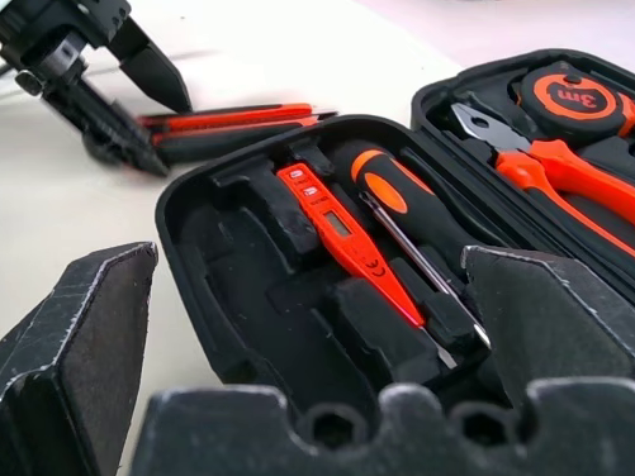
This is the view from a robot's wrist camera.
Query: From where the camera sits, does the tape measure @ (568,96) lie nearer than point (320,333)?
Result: No
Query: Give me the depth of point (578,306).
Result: 6.9 centimeters
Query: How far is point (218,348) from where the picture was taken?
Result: 18.5 centimeters
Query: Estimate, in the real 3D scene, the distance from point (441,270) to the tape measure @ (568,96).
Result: 15.0 centimeters
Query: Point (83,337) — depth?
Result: 6.3 centimeters
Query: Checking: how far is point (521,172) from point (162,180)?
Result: 18.5 centimeters
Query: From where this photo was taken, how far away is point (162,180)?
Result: 27.5 centimeters
